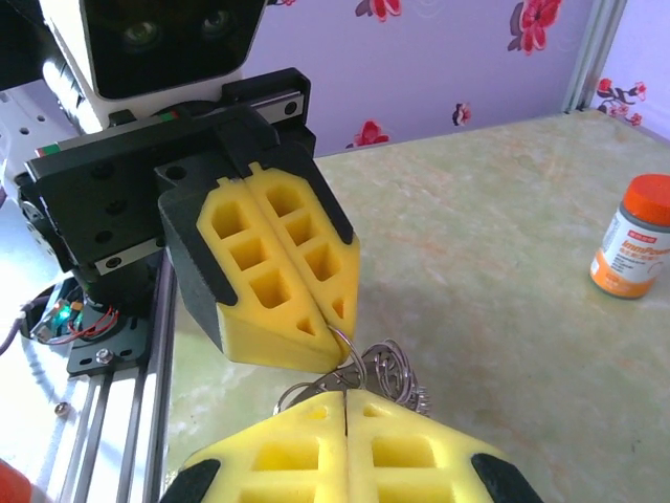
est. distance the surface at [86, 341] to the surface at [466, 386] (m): 0.345
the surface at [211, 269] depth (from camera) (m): 0.114
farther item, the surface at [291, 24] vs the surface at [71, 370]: surface at [291, 24]
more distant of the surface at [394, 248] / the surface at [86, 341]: surface at [394, 248]
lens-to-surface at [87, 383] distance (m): 0.355
